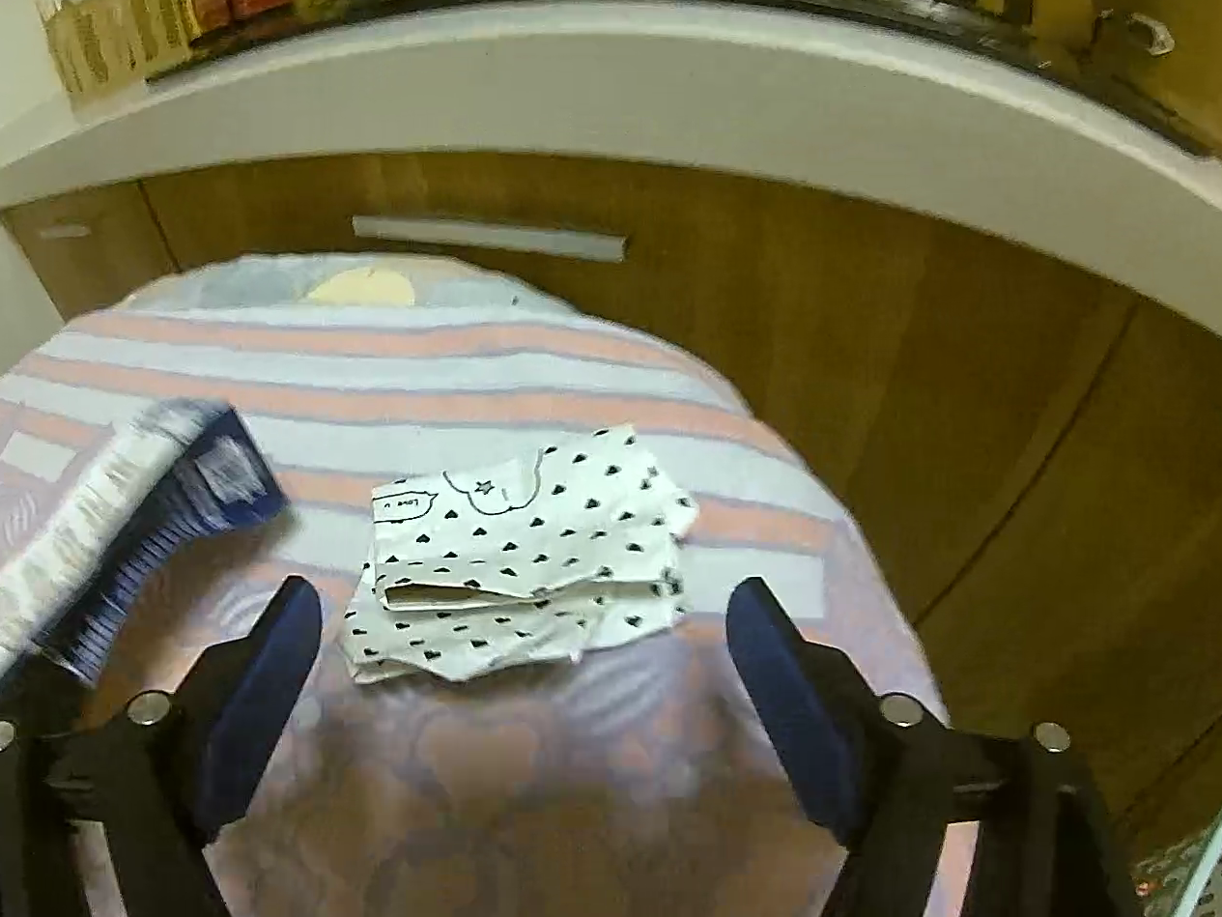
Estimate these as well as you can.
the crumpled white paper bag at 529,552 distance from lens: 14.6 cm.
